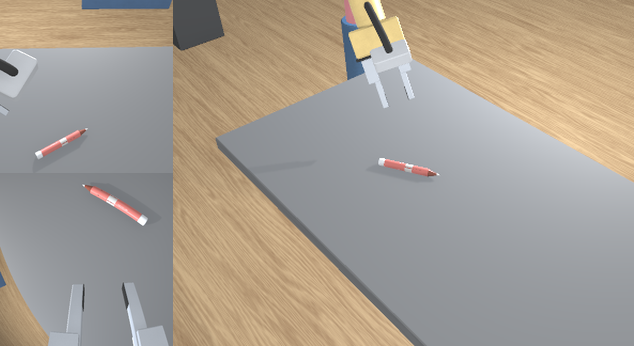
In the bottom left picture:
the marker at (x=117, y=203) left/right of gripper = right
the marker at (x=117, y=203) along-axis offset from the fingertips = 10.4 centimetres
